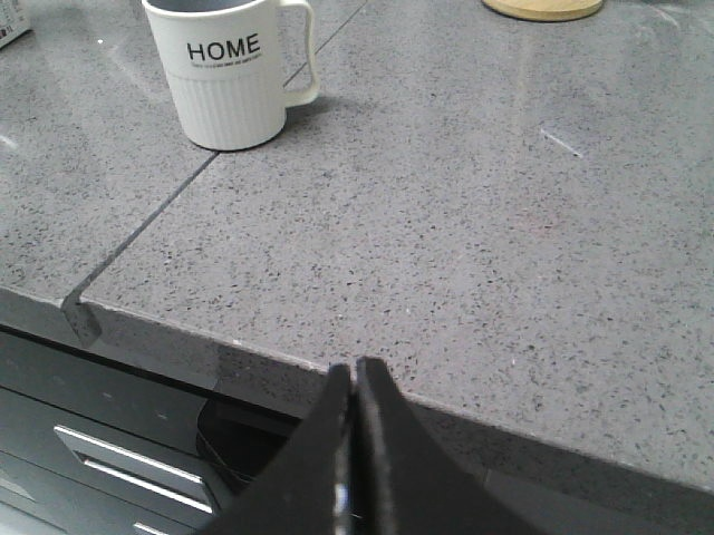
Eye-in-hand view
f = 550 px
> How far is the spot at (665, 410) from where the picture was taken in meters? Roughly is fine.
0.23
> How much distance lies between the spot at (114, 174) and the spot at (620, 143), point to point in meters? Roughly is fine.
0.35
> please estimate depth for the spot at (174, 151)
Answer in meters. Roughly is fine.
0.40
> Depth estimate for the spot at (209, 155), please. Answer in meters. Roughly is fine.
0.39
> Determine whether the spot at (591, 411) or the spot at (114, 174) is closer to the camera.
spot at (591, 411)
> depth of the spot at (620, 143)
Answer in meters. Roughly is fine.
0.38
> Estimate how far from the lens the spot at (553, 201) is. Answer in meters. Roughly is fine.
0.34
